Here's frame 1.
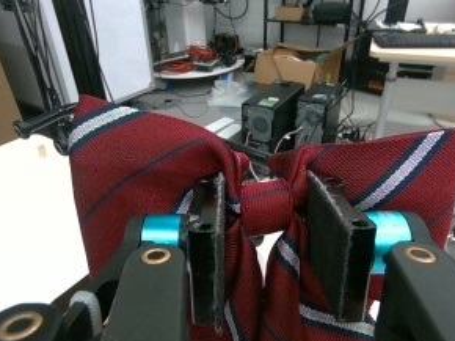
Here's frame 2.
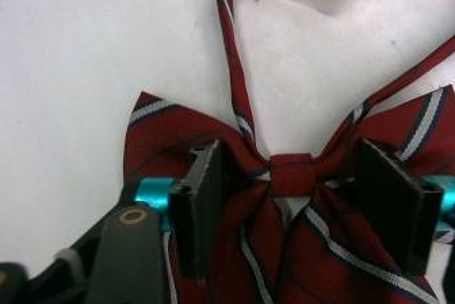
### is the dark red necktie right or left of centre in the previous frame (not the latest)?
left

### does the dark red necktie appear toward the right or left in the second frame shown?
right

